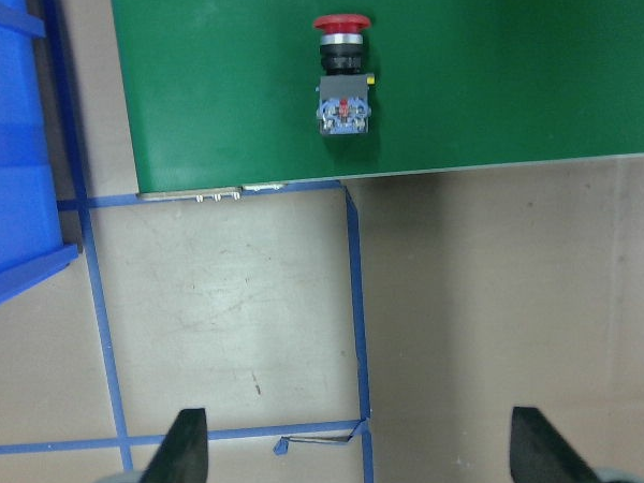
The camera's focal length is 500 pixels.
Is the blue bin at column 23, row 250 sitting left or right of the fingertips?
Answer: left
How far forward is the blue bin at column 23, row 250, measured from the fingertips along where the gripper points (cm)? Say it as you would aloud.
Answer: twenty-three centimetres
